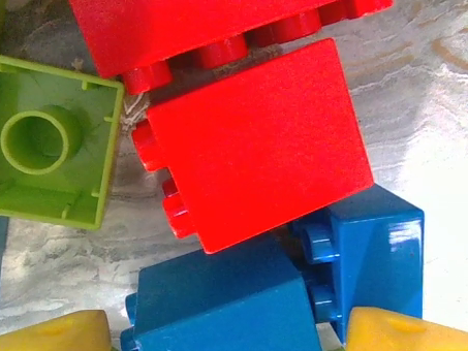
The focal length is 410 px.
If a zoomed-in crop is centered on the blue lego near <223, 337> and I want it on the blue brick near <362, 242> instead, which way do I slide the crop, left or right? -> Right
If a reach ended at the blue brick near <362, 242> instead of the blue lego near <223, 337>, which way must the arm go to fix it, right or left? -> Left
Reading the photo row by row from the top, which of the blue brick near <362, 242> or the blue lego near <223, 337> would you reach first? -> The blue brick
